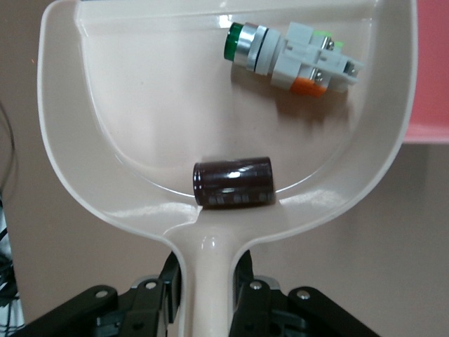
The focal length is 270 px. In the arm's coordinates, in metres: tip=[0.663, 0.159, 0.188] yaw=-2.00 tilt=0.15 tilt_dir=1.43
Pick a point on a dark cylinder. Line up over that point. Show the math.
Dark cylinder: at (236, 182)
Going straight down, the gripper lands at: (209, 274)
Error right in the picture ~ 0.014 m
Error up in the picture ~ 0.051 m
Picture right, in the arm's axes = (cos(yaw), sin(yaw)) = (cos(-2.00), sin(-2.00)) = (-0.416, -0.909)
Picture up, in the arm's axes = (-sin(yaw), cos(yaw)) = (0.909, -0.416)
Move = error right * picture right + error up * picture up = 0.014 * (-0.416, -0.909) + 0.051 * (0.909, -0.416) = (0.041, -0.034) m
Goal = tip + move = (0.663, 0.159) + (0.041, -0.034) = (0.704, 0.125) m
Distance to move = sqrt(0.041**2 + (-0.034)**2) = 0.053 m
Lined up already (within 0.02 m)? 0.053 >= 0.02, so no
